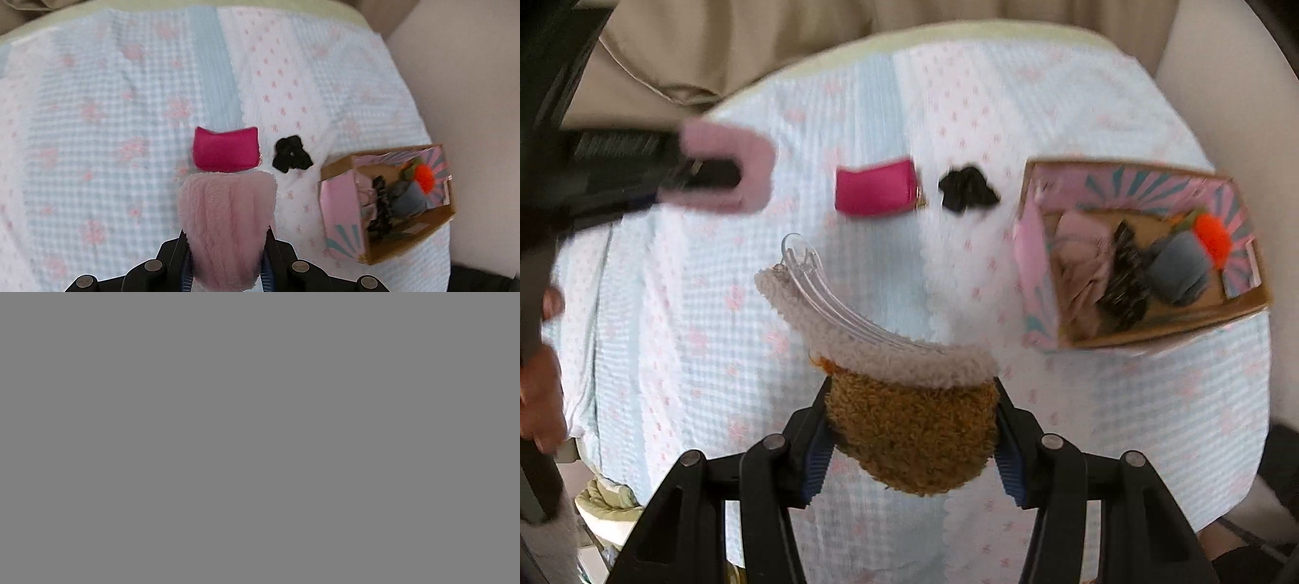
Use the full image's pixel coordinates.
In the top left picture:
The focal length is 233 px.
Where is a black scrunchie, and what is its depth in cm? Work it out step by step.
Position in the image: (291, 153)
Edges: (288, 137), (293, 169)
Span in the image = sqrt((293 - 288)^2 + (169 - 137)^2) = 32 px
Actual span: about 5.4 cm
Distance from the camera = focal length * actual span / span in the image = 233 * 5.4 / 32 = 39.3 cm
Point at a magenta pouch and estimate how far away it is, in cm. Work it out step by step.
Position in the image: (226, 154)
Edges: (192, 149), (259, 150)
Span in the image = sqrt((259 - 192)^2 + (150 - 149)^2) = 67 px
Actual span: about 10.0 cm
Distance from the camera = focal length * actual span / span in the image = 233 * 10.0 / 67 = 34.8 cm
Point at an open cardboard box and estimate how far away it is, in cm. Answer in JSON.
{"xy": [387, 204], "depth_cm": 35.5}
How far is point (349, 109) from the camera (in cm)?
43.4
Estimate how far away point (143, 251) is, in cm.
31.9
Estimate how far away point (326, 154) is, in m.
0.40
